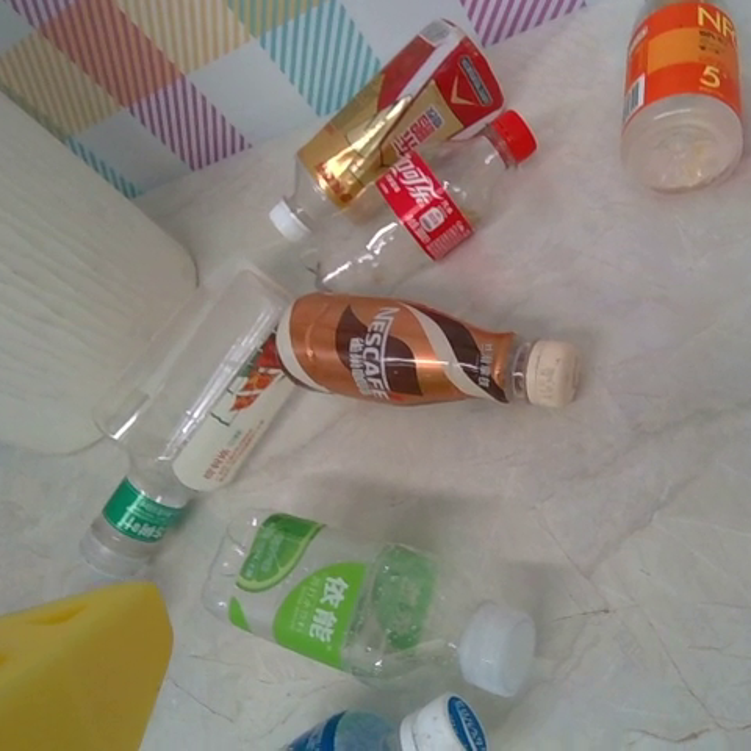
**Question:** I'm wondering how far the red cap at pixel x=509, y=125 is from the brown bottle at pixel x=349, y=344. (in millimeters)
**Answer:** 164mm

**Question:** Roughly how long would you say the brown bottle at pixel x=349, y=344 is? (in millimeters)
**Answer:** 165mm

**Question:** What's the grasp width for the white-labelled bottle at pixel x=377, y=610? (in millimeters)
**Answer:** 52mm

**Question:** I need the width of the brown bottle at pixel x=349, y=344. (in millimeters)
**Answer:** 49mm

